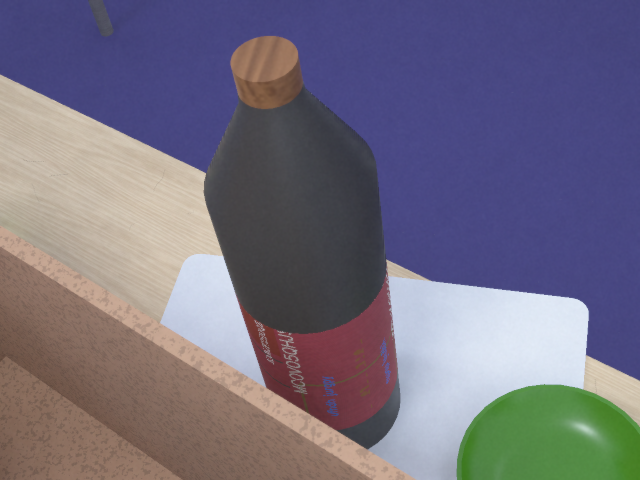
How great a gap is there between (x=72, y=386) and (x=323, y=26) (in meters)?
1.403

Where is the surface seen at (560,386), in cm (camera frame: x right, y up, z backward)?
(15.7, -9.6, -62.0)

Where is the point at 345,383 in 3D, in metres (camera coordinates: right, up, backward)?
(0.015, -0.084, -0.557)

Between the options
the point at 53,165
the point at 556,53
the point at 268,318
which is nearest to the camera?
the point at 268,318

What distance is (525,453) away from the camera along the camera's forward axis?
61.3 centimetres

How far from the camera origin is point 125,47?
1.955 m

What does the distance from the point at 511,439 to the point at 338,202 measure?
0.835ft

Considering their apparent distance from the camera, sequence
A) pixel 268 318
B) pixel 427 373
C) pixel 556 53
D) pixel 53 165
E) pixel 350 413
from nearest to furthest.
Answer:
1. pixel 268 318
2. pixel 350 413
3. pixel 427 373
4. pixel 53 165
5. pixel 556 53

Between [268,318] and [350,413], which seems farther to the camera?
[350,413]

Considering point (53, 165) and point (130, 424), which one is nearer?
point (130, 424)

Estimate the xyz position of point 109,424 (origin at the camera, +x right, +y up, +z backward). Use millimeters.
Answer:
(-145, -127, -650)

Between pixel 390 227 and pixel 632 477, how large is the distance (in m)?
1.012

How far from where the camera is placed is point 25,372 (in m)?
0.698

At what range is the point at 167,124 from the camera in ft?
5.904

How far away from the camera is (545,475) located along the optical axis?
603mm

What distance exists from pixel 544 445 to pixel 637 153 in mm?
1116

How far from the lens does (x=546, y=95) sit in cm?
172.9

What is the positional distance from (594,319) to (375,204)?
1.042m

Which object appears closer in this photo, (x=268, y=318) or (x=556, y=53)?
(x=268, y=318)

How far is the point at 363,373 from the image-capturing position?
0.559 metres

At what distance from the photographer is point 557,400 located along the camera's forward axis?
2.037 feet

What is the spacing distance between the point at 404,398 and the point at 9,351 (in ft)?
0.940

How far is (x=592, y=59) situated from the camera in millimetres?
1772
